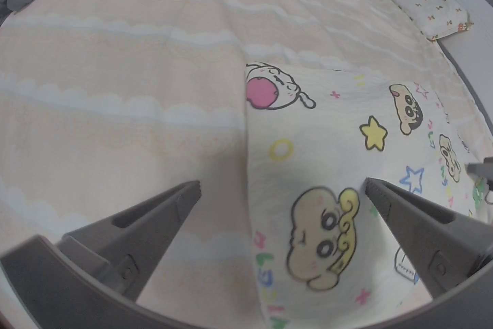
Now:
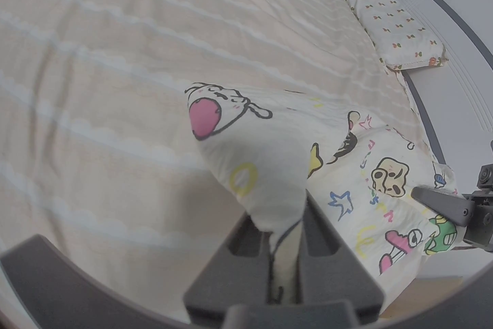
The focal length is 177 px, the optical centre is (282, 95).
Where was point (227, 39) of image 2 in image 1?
[362, 32]
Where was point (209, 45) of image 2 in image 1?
[361, 40]
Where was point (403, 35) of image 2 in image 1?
[432, 7]
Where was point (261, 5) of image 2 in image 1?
[350, 0]
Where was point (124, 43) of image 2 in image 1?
[317, 43]
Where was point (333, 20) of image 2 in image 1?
[382, 3]
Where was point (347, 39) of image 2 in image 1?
[399, 19]
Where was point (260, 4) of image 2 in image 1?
out of view
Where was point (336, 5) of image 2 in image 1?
out of view
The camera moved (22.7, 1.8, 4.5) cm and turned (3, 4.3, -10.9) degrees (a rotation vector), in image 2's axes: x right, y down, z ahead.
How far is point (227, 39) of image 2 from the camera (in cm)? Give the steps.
Match in image 1: (362, 32)
Lens distortion: too large to triangulate
Depth ≈ 26.4 cm
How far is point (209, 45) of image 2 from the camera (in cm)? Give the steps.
Match in image 1: (361, 40)
Lens distortion: too large to triangulate
Depth ≈ 23.8 cm
